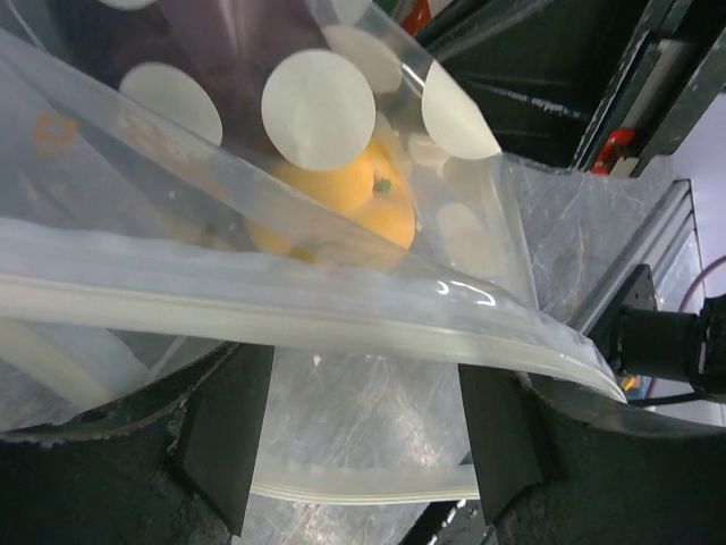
| the spot at pixel (287, 84) or the spot at pixel (268, 374) nearer camera | spot at pixel (287, 84) |
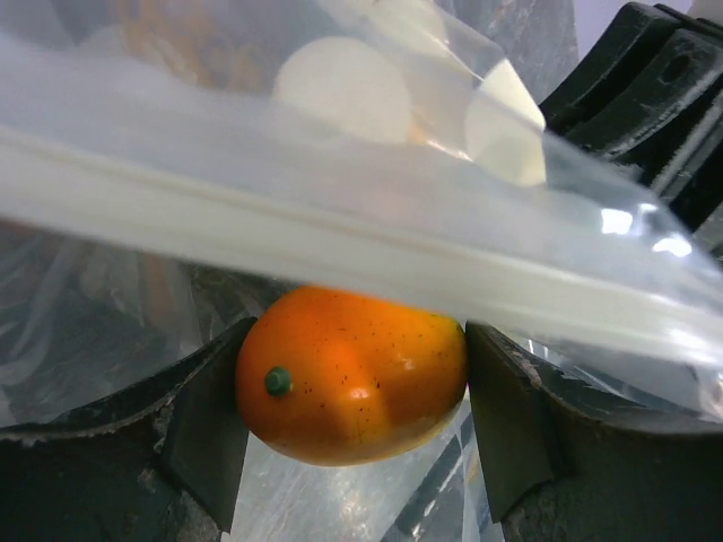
| the spot at pixel (176, 402) or the spot at pixel (70, 392) nearer camera | spot at pixel (176, 402) |
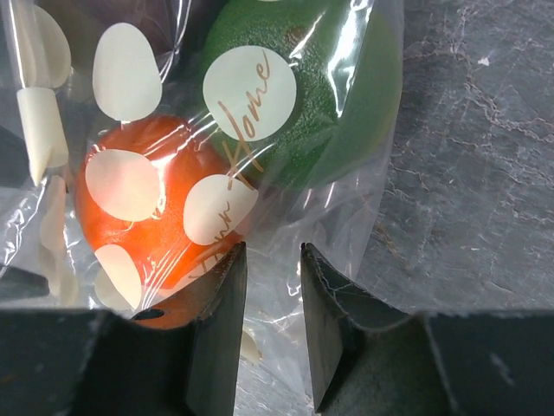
| the spot at pixel (310, 149) or the spot at pixel (240, 395) nearer camera | spot at pixel (310, 149) |
